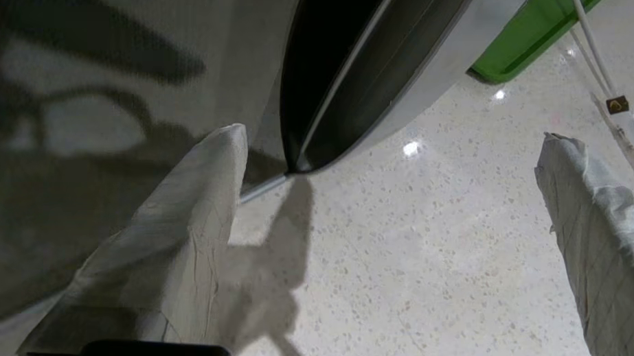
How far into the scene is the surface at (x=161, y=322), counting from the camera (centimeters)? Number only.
7.2
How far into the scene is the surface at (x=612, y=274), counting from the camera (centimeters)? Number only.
8.4
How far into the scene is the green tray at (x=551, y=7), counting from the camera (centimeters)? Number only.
46.8
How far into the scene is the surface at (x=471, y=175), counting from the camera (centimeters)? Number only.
35.8
